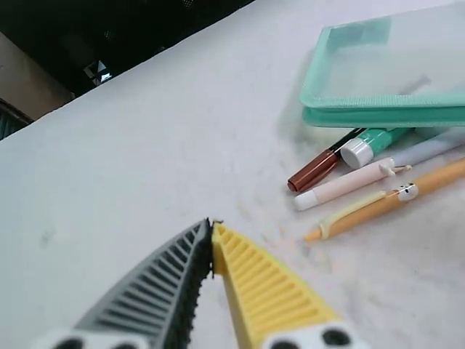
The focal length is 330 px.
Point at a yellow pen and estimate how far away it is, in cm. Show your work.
Location: (380, 203)
Opposite edges: (381, 191), (389, 211)
Span in pixels = √((389 - 381)² + (211 - 191)²) = 22 px
True span ≈ 1.3 cm
Distance from the camera = focal length · true span / span in pixels = 330 · 1.3 / 22 = 19.5 cm
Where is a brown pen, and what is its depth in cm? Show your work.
Location: (325, 163)
Opposite edges: (322, 152), (334, 167)
Span in pixels = √((334 - 322)² + (167 - 152)²) = 19 px
True span ≈ 1.4 cm
Distance from the camera = focal length · true span / span in pixels = 330 · 1.4 / 19 = 24.3 cm
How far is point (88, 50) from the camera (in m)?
0.557
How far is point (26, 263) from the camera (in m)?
0.297
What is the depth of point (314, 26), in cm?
37.2
